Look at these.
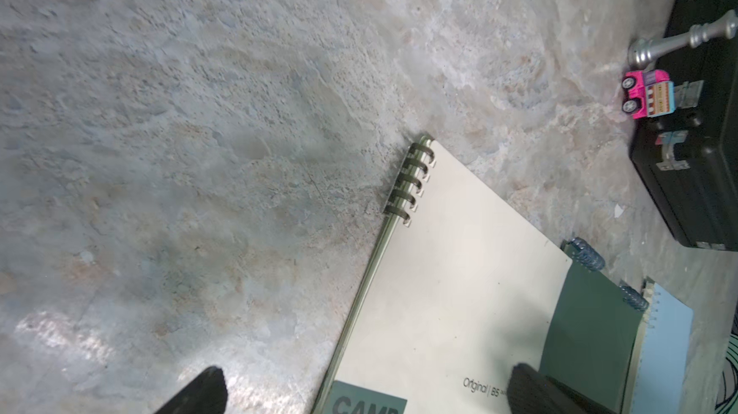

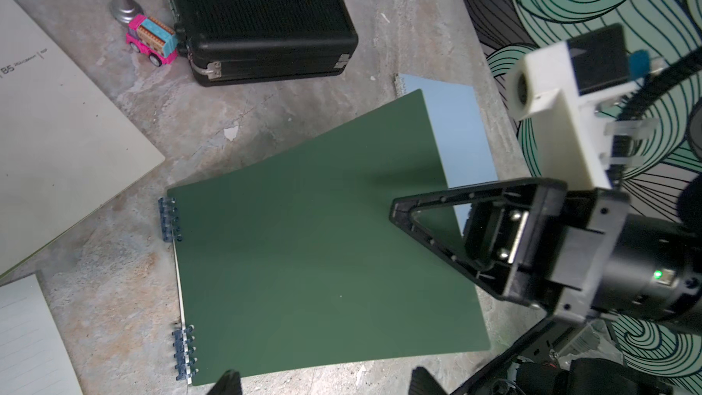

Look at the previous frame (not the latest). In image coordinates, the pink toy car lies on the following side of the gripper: right.
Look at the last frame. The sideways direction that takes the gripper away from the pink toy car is right.
